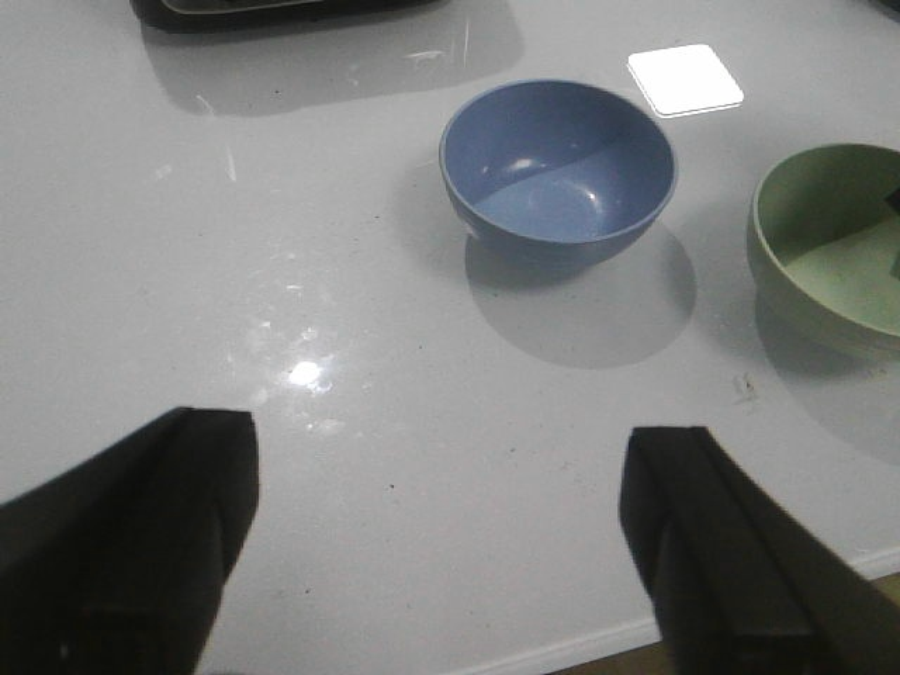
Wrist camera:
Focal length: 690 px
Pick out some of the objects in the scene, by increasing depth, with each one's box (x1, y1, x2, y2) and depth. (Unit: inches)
1. green bowl: [748, 145, 900, 360], 16.4 in
2. blue bowl: [440, 80, 676, 270], 17.7 in

